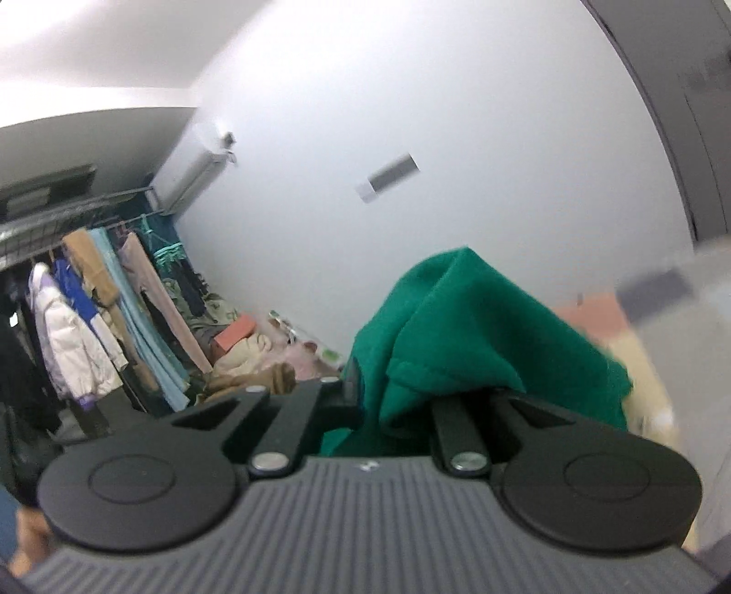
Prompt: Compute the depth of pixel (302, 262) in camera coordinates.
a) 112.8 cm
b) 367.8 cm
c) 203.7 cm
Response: c

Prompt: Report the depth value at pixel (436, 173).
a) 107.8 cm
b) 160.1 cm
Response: b

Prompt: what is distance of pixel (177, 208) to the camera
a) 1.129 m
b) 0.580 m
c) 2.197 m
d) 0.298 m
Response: c

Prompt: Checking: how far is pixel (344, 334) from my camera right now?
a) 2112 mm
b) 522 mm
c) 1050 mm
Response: a

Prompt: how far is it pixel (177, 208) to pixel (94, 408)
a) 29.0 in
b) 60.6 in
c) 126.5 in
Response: b

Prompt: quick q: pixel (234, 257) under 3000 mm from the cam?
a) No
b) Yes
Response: b

